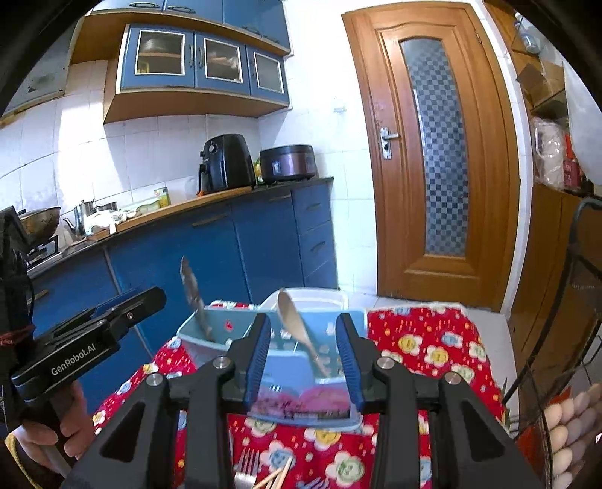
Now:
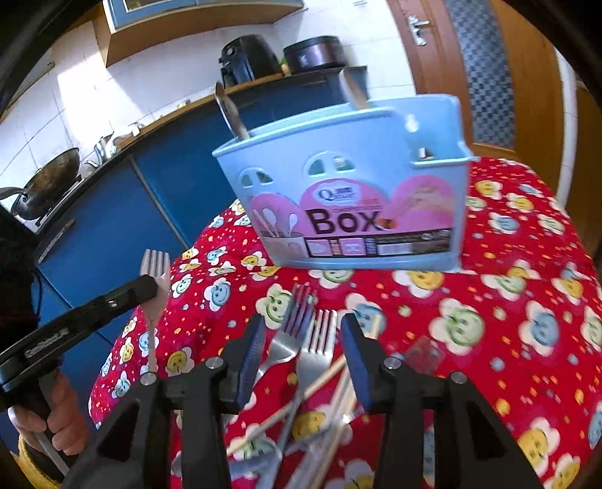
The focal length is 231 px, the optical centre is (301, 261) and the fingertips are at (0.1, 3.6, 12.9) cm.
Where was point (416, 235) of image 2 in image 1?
[321, 411]
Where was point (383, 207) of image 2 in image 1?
[296, 399]
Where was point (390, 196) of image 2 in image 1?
[300, 394]
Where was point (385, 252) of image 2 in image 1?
[298, 419]
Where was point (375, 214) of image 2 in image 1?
[290, 401]
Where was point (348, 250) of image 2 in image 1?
[272, 414]
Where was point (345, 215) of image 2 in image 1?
[269, 399]
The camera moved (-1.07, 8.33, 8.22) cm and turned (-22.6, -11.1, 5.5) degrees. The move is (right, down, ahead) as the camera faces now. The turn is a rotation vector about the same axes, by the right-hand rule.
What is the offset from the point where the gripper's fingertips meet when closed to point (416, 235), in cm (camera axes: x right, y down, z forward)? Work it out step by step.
In image 1: (321, 411)
Lens distortion: too large to triangulate
Depth by eye: about 15.7 cm
Right of the camera: about 8.5 cm
Down from the camera: about -1.9 cm
Offset = (right, down, depth) - fingertips = (8.5, -1.9, 15.7) - (0.1, 3.6, 12.9) = (8.4, -5.5, 2.8) cm
Would closing now pinch that exact spot? no
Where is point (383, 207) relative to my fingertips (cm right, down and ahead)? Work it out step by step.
In image 1: (296, 399)
Lens distortion: too large to triangulate
Depth by eye: about 14.7 cm
Right of the camera: about 5.6 cm
Down from the camera: about -3.6 cm
Offset = (right, down, depth) - fingertips = (5.6, -3.6, 14.7) - (0.1, 3.6, 12.9) = (5.5, -7.2, 1.8) cm
Would closing now pinch that exact spot? no
